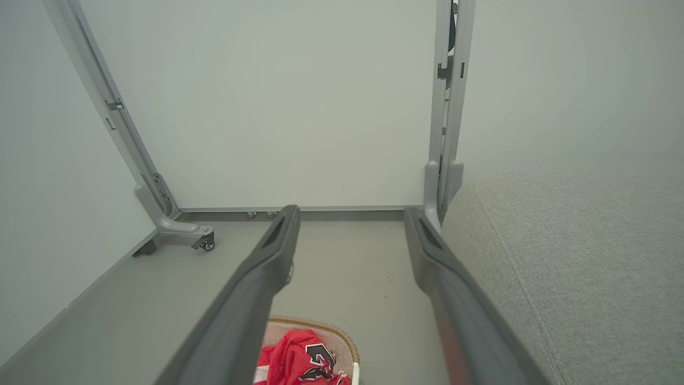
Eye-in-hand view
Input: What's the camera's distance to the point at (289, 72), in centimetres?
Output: About 71.0 cm
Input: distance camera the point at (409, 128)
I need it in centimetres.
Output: About 74.3 cm
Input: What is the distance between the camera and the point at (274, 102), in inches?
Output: About 29.8 in
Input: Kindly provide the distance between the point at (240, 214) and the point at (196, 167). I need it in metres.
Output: About 0.256 m
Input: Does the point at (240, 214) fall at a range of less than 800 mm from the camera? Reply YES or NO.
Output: NO
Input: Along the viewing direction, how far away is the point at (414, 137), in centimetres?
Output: About 75.4 cm
